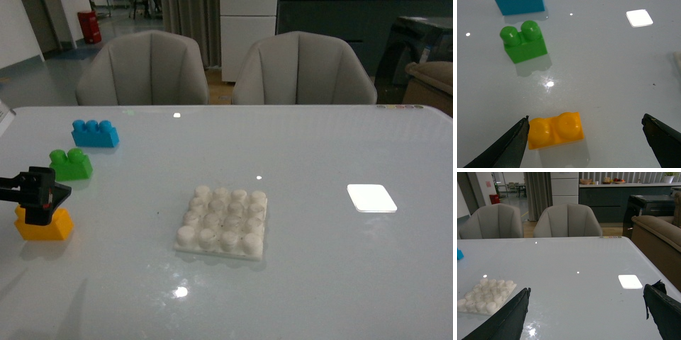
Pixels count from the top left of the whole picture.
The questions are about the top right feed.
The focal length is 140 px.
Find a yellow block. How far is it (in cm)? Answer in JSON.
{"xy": [555, 130], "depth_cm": 14.8}
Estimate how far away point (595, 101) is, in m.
0.216
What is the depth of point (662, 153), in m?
0.081
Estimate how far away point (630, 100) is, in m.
0.215
